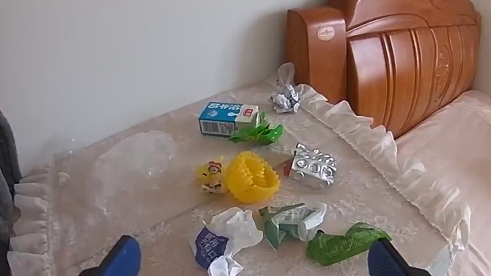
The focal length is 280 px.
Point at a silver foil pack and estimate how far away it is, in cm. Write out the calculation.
Position in the image: (312, 166)
Endpoints: (292, 159), (335, 175)
Size in pixels = sqrt((335 - 292)^2 + (175 - 159)^2) = 46 px
True size: about 7.5 cm
Depth = focal length * true size / size in pixels = 280 * 7.5 / 46 = 45.7 cm
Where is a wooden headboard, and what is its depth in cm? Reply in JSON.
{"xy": [395, 49], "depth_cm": 74.3}
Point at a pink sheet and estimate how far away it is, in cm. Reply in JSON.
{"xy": [471, 145], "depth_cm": 97.7}
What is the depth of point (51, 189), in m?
0.46
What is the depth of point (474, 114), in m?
1.14
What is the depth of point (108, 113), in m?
0.55
